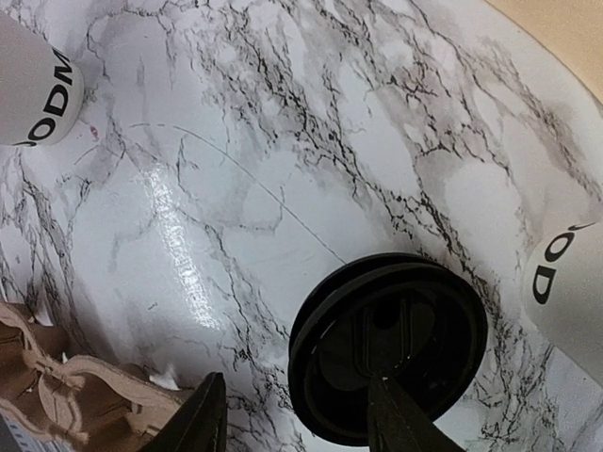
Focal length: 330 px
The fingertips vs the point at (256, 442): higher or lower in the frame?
higher
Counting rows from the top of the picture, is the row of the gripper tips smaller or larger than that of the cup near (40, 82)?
larger
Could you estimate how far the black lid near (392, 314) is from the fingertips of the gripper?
~6.5 cm
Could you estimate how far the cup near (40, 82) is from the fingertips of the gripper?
~19.2 cm
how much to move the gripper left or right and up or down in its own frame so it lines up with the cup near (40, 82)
13.8 cm to the left, 10.1 cm up
